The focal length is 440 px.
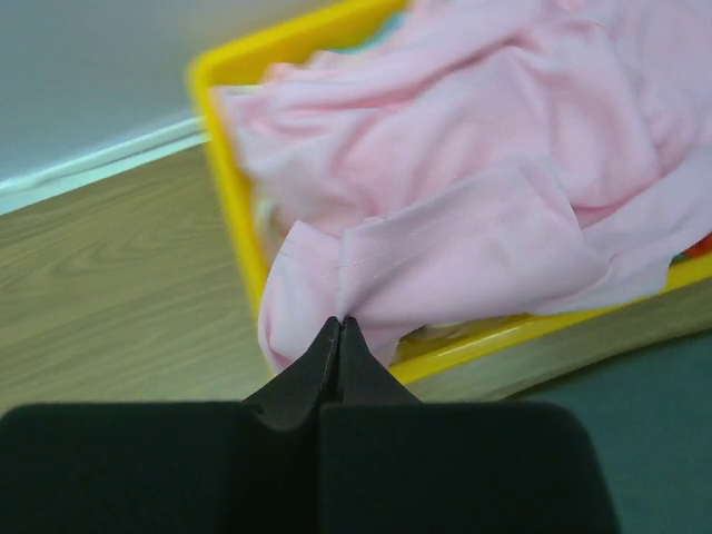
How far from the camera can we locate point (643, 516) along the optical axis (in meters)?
0.245

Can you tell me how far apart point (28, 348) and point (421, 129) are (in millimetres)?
328

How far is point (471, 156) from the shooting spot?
0.229 meters

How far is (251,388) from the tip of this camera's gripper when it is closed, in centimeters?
18.2

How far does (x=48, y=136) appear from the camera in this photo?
32.8cm

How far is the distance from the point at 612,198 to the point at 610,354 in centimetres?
11.8

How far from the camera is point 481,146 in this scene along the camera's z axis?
0.228 meters

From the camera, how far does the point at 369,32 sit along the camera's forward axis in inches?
11.45

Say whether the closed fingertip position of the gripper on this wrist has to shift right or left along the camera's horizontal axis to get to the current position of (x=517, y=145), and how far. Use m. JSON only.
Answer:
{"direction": "right", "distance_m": 0.088}

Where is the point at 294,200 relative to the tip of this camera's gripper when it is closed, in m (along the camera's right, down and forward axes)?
(-0.032, -0.059, 0.105)

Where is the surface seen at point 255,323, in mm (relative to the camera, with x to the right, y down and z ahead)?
(-74, 38, 312)

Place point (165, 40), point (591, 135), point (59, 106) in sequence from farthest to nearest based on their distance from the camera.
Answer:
point (59, 106), point (165, 40), point (591, 135)

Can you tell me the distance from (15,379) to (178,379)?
5.11 inches

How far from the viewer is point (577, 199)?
0.214 metres

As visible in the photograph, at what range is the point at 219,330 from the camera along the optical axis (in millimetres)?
314

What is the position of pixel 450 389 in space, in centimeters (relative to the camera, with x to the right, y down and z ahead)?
(6.1, 8.0, 29.1)

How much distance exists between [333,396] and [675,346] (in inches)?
10.82

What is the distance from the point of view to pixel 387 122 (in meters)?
0.238

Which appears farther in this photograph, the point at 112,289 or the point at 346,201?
the point at 112,289

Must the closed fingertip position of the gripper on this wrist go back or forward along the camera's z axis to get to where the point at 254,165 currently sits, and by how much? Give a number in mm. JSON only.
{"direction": "forward", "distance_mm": 108}

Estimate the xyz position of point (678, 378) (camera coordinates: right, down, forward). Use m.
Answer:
(0.195, 0.067, 0.263)

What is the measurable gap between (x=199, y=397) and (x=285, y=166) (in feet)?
0.592

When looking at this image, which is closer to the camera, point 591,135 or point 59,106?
point 591,135

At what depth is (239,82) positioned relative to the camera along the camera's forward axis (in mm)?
301

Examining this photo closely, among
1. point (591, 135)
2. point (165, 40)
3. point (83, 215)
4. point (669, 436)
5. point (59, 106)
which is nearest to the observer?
point (591, 135)

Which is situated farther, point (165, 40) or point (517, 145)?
point (165, 40)

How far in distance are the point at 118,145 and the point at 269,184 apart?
17.7 centimetres
